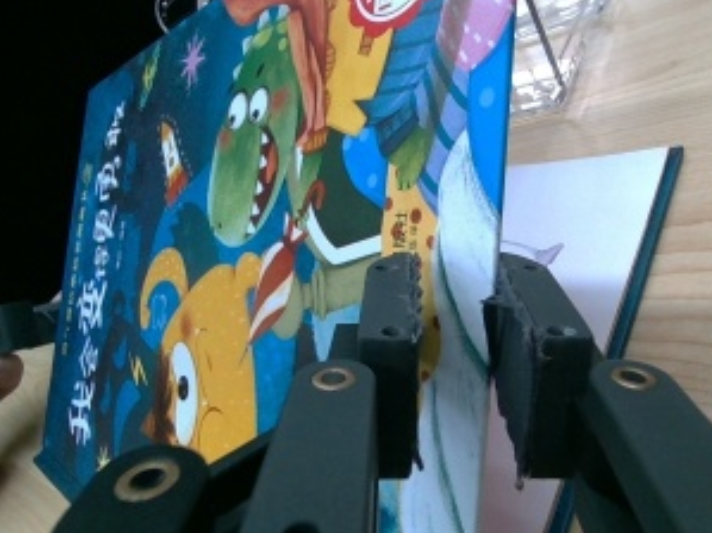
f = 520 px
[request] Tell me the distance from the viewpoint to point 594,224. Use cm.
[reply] 19.4 centimeters from the camera.
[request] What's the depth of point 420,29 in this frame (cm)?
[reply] 11.3 centimeters from the camera.
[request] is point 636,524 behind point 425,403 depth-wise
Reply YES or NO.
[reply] NO
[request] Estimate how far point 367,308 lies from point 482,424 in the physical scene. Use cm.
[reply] approx 2.8 centimeters
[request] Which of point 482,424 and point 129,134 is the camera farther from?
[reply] That's point 129,134.
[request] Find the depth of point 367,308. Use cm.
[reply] It's roughly 8.1 centimeters from the lens.
